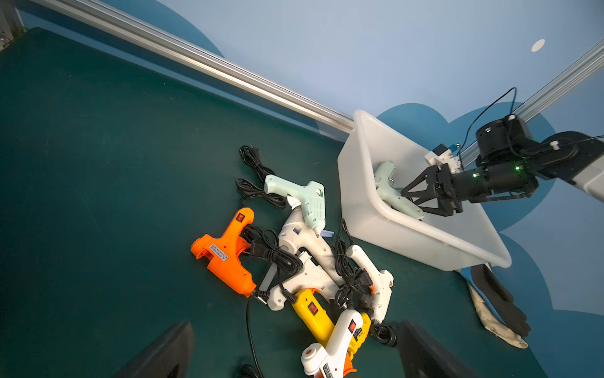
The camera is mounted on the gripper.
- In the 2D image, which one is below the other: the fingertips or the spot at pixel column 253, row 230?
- The fingertips
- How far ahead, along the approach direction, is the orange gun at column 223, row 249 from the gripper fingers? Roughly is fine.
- 6 inches
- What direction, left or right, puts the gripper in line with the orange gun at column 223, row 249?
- Left
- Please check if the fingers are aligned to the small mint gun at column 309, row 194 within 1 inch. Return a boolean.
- False
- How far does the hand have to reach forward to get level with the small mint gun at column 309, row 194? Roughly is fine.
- 10 inches
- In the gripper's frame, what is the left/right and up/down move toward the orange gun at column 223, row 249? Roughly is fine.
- Left by 4 inches, down by 4 inches
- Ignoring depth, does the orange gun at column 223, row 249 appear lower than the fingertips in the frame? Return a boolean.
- False
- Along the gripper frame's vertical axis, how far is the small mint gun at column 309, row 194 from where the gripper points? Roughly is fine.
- Down by 3 inches
